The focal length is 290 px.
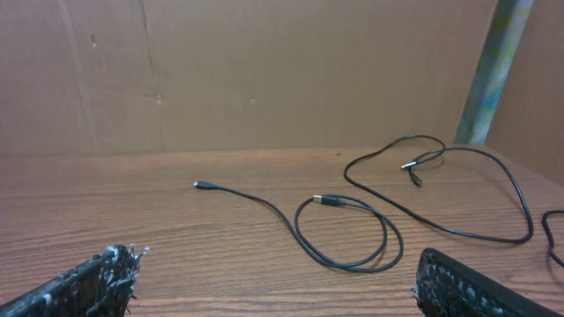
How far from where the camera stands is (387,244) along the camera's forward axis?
14.40 inches

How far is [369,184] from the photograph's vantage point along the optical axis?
50.2 cm

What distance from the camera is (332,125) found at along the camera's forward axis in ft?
2.08

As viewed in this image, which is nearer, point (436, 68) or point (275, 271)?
point (275, 271)

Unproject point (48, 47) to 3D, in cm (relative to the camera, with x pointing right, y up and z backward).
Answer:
(-42.9, 20.5, -52.6)

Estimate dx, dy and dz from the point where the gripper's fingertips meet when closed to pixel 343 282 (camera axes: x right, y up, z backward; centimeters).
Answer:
(7.0, -10.2, -21.8)

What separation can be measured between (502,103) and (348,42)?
37.9cm

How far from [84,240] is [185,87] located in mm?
331

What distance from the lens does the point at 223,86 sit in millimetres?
581

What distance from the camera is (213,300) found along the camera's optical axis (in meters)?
0.29

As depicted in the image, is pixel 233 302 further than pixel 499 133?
No

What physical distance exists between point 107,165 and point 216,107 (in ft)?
0.80

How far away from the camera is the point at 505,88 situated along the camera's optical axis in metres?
0.62

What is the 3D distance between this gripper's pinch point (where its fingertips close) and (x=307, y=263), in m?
0.26

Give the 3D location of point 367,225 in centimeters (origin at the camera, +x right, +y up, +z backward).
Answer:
(12.3, -9.6, -39.8)

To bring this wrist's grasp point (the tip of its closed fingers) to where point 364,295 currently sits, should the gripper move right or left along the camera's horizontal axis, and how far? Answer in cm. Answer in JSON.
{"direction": "right", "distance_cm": 8.9}

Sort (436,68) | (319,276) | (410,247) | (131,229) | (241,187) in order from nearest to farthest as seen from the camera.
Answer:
(319,276) → (410,247) → (131,229) → (241,187) → (436,68)

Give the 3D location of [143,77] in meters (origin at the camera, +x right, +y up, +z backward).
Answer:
(-0.269, 0.157, -0.561)

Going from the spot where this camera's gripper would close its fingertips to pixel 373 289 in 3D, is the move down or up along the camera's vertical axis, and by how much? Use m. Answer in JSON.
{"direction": "down", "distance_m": 0.107}

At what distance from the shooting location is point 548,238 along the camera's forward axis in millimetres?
377

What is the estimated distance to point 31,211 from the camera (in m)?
0.42

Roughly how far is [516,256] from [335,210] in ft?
0.74

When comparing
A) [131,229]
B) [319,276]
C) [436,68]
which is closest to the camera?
[319,276]

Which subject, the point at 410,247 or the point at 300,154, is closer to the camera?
the point at 410,247

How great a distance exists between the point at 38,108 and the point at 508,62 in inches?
38.88

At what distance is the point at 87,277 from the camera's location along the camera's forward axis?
7.1cm

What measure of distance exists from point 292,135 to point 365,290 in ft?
1.28
